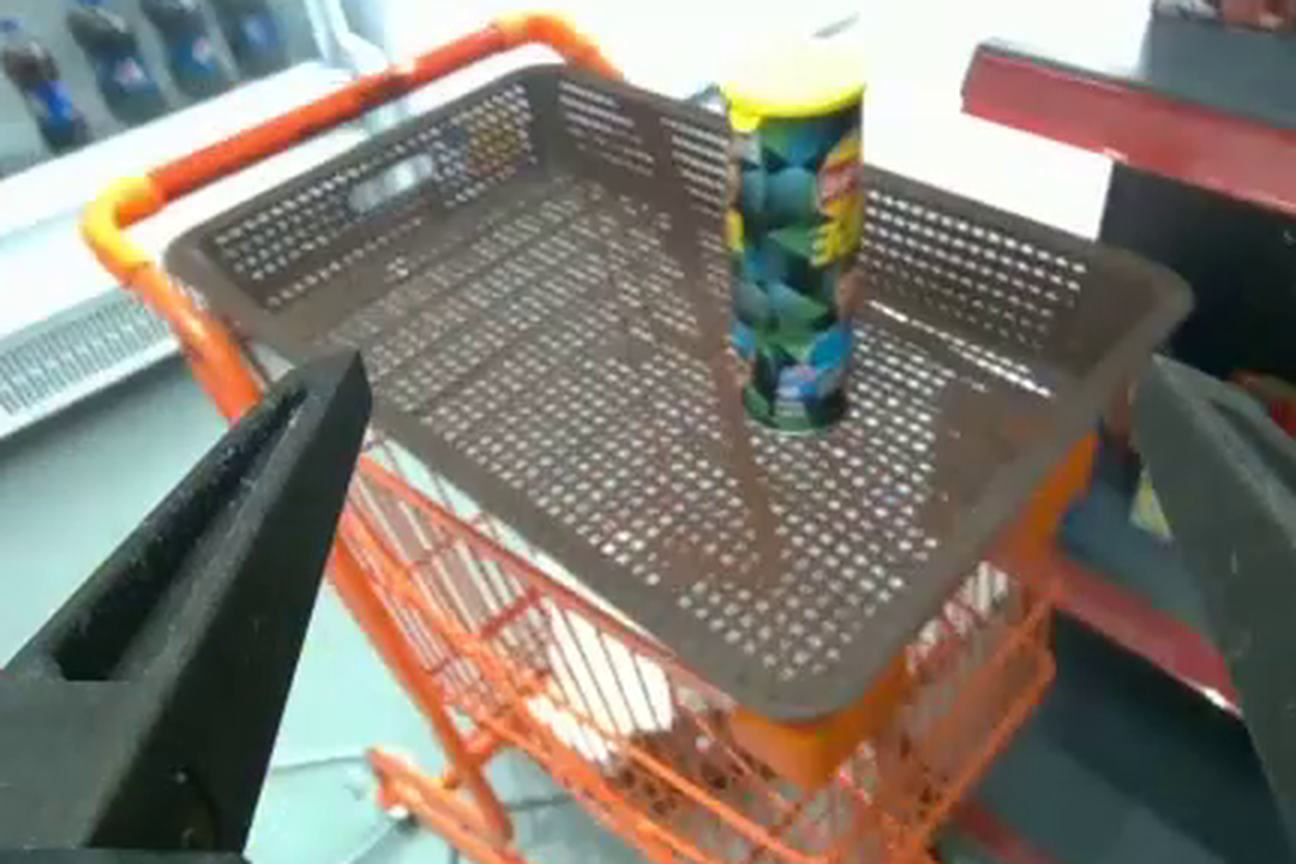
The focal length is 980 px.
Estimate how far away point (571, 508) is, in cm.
54.7
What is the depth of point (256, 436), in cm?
10.6
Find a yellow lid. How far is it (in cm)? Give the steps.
Pixel: (802, 79)
Edges: (727, 78), (862, 78)
Apparent size = 862 - 727 = 135 px
Actual size ≈ 6.0 cm
Distance = focal length · actual size / apparent size = 980 · 6.0 / 135 = 43.6 cm
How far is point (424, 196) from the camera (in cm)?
73.6
